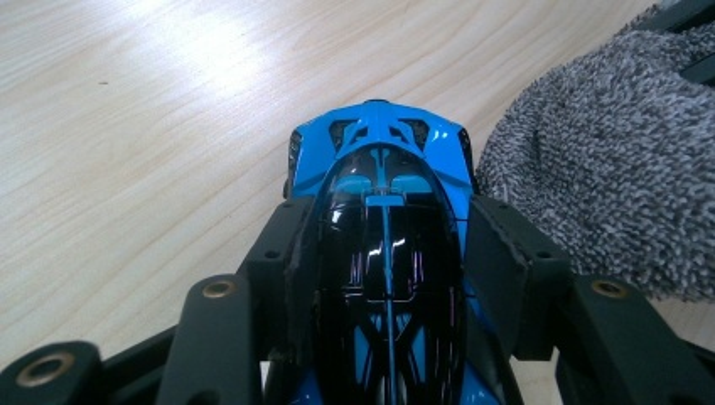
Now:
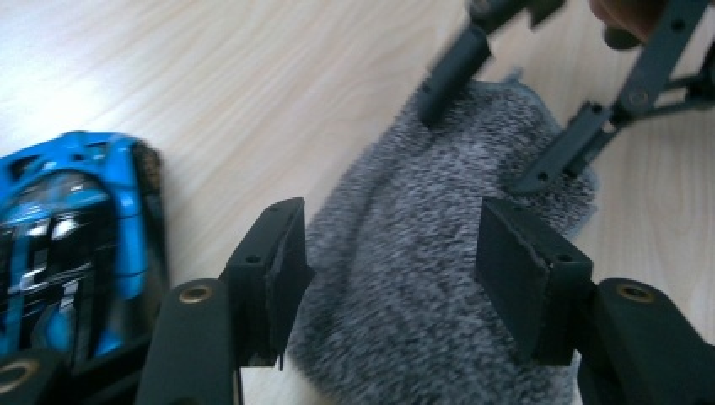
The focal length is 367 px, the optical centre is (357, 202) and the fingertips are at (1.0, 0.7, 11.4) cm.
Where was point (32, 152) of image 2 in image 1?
[346, 116]
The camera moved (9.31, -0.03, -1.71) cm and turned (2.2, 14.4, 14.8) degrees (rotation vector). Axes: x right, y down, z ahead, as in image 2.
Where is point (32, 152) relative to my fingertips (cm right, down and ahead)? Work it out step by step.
Match in image 1: (346, 116)
Lens distortion: small
Corrected for the turn = (346, 116) rotated by (-2.2, -14.4, -14.8) degrees = (231, 145)
Shift in x = 231 - 32 = 199 px
Pixels from centre = 231 - 357 = -126 px
Depth = (focal length · move right - pixels from centre · move ahead) / shift = (367 · 9.31 - (-126) · (-1.71)) / 199 = (3416.77 - 215.46) / 199 = 3201.31 / 199 = 16.1 cm
Right of the camera = (x - centre x) · depth / focal length = (32 - 357) · 16.1 / 367 = -14.3 cm
Down from the camera = (y - centre y) · depth / focal length = (152 - 202) · 16.1 / 367 = -2.2 cm
Offset = (right, down, depth) - fingertips = (-14.3, -2.2, 16.1) - (1.0, 0.7, 11.4) = (-15.3, -2.9, 4.7) cm
Would closing now pinch that exact spot? no
